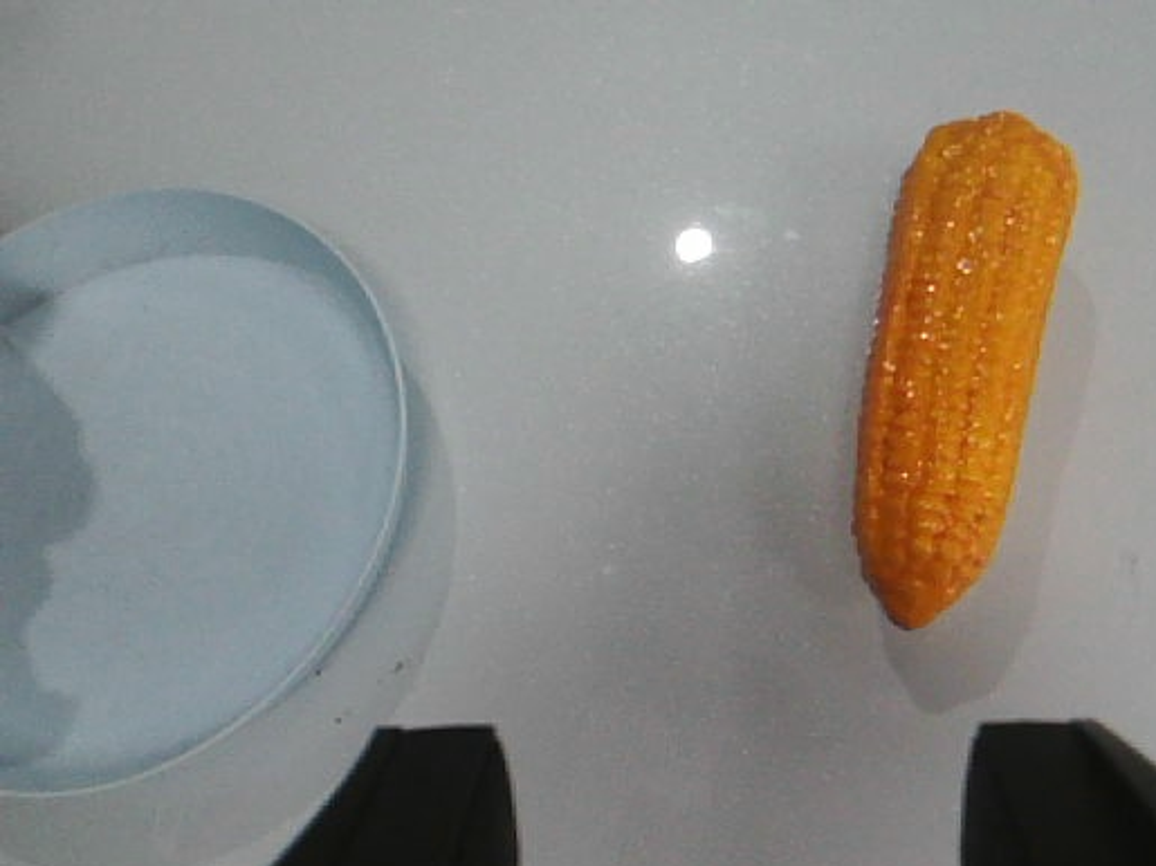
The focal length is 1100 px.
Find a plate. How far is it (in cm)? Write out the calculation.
Location: (203, 382)
Endpoints: (203, 191), (203, 745)
Span in pixels = 745 - 191 = 554 px
Actual span ≈ 17.5 cm
Distance from the camera = focal length × actual span / span in pixels = 1100 × 17.5 / 554 = 34.7 cm
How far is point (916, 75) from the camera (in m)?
0.347
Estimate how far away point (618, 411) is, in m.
0.326
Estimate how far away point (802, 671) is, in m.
0.295
